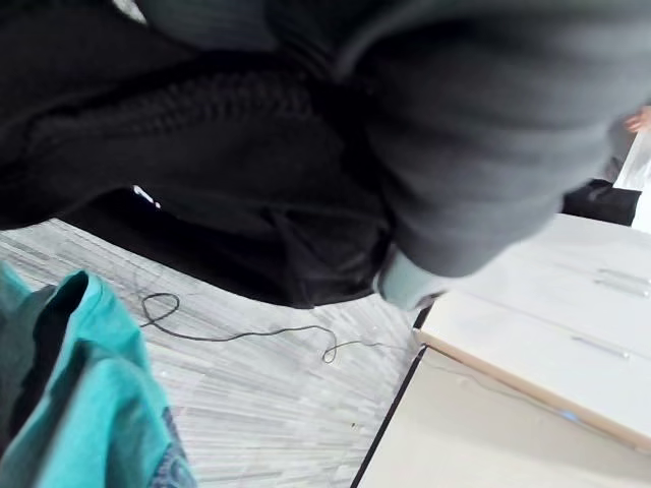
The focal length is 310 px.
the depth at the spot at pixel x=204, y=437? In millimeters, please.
1006 mm.
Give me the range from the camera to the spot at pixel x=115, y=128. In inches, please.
2.6 in.
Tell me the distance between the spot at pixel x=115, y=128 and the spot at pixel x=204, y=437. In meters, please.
1.199 m.
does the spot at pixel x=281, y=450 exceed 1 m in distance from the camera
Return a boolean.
True
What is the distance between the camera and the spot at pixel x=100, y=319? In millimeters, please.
157 mm.
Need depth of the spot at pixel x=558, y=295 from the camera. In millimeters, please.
1766 mm.
